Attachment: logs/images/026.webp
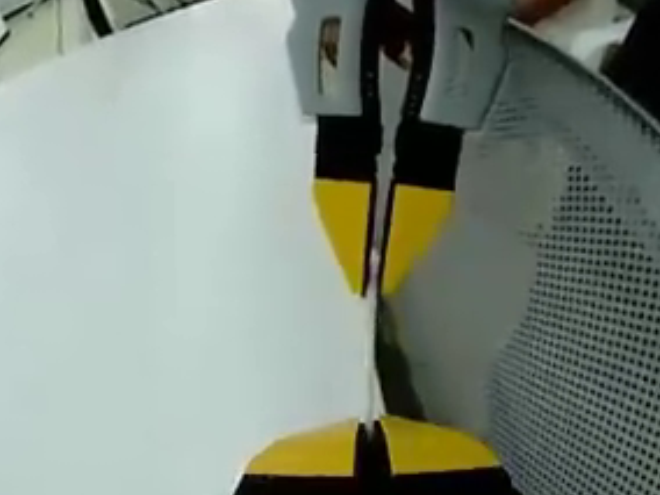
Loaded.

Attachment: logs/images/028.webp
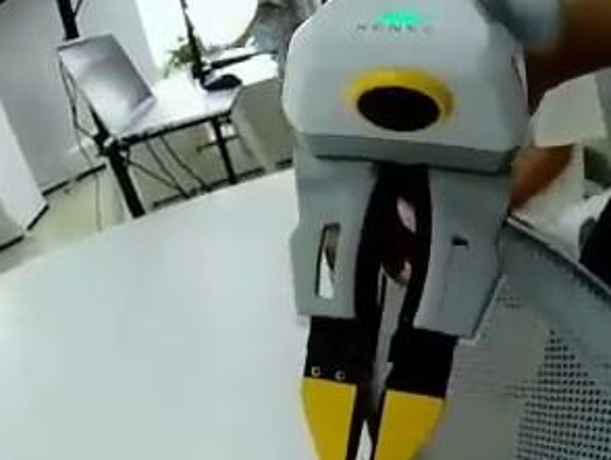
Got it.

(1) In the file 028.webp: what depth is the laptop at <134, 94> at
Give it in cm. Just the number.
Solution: 100.6
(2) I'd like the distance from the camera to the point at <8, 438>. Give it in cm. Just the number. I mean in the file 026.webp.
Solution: 30.0
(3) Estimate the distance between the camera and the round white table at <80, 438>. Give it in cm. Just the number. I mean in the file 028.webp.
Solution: 37.2
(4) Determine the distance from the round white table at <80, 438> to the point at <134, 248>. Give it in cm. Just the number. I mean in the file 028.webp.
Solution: 39.2
